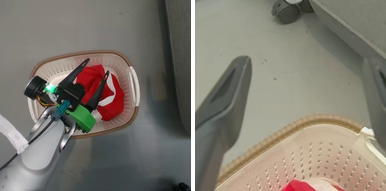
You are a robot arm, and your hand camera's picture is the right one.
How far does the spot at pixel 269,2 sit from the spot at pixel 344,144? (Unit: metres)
About 0.458 metres apart.
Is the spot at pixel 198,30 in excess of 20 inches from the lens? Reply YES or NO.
YES
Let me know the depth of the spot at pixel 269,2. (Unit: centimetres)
The spot at pixel 269,2 sits about 68.6 centimetres away.
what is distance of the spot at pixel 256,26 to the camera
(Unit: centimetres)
Maybe 63.8 centimetres.
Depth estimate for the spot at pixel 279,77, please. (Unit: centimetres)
Its depth is about 55.9 centimetres.
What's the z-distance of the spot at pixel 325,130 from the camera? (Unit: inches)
About 13.7 inches.
